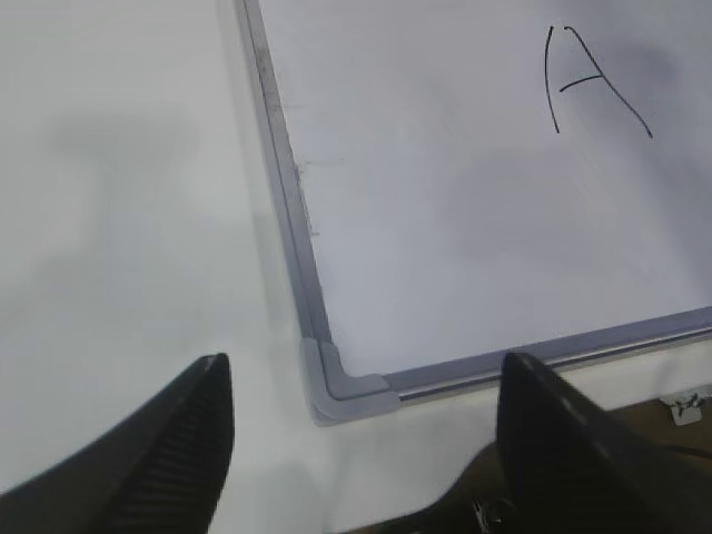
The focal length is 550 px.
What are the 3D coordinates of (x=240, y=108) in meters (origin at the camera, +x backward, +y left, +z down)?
(-0.393, 0.083, -0.100)

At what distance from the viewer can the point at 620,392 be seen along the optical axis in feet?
1.083

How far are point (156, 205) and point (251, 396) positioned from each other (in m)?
0.139

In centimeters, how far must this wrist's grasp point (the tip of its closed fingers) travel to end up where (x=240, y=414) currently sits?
20.2

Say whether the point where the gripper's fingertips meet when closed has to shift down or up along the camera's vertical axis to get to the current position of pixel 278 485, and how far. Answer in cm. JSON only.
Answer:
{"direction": "down", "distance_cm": 9.2}

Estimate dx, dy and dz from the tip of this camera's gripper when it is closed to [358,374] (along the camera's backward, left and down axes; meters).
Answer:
(-0.194, 0.001, 0.041)

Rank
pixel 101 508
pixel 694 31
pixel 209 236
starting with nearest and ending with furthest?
pixel 101 508, pixel 209 236, pixel 694 31

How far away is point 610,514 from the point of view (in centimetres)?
7.2

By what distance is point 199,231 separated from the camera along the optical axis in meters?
0.348

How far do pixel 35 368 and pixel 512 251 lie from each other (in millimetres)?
291

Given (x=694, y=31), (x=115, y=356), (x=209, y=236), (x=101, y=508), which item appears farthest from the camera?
(x=694, y=31)

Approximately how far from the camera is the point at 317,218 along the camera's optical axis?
35.6 centimetres

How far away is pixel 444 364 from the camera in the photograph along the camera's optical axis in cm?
32.2

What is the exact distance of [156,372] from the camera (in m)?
0.308

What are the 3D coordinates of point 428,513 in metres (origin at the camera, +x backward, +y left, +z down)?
(-0.292, -0.038, 0.140)

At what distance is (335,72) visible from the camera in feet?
1.344

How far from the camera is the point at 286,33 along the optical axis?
0.421 m

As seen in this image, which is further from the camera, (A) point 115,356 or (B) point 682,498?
(A) point 115,356

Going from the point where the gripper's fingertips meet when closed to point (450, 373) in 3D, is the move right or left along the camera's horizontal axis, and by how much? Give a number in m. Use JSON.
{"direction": "right", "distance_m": 0.052}

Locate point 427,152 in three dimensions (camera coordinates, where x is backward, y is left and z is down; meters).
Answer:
(-0.387, -0.050, -0.068)

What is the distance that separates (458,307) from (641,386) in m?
0.118

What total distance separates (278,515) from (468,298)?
164 mm

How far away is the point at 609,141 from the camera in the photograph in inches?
15.97

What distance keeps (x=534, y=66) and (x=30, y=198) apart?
371 mm

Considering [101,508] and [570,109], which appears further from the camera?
[570,109]

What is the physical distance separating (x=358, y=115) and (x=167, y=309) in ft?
0.617

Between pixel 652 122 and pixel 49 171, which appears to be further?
pixel 652 122
